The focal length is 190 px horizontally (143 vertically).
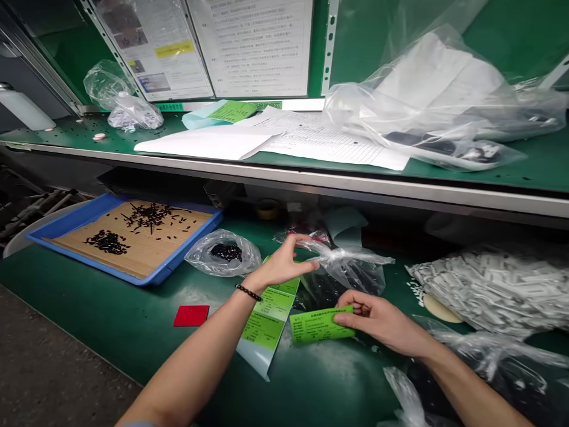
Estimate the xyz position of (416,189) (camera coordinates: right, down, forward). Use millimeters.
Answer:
(119, -29, 188)

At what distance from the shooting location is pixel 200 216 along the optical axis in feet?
2.294

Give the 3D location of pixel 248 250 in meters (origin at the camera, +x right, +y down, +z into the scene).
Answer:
(-0.092, 0.124, 0.484)

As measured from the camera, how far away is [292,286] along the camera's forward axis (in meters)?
0.468

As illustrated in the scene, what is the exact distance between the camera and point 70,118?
572mm

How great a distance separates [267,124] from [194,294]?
1.785 feet

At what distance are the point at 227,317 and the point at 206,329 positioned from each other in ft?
0.118

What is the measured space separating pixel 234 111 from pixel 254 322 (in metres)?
0.587

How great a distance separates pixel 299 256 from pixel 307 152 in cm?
31.0

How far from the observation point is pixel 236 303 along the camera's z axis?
291mm

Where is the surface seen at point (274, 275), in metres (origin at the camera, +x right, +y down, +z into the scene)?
(-0.017, 0.138, 0.322)

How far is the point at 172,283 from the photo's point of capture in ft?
1.609

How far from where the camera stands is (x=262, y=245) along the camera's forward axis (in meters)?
0.575

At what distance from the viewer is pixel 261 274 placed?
0.326 metres

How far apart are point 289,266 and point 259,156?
0.237 metres

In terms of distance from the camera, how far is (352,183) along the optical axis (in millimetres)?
200

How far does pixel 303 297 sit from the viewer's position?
0.440 metres

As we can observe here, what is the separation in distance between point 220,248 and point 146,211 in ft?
1.354
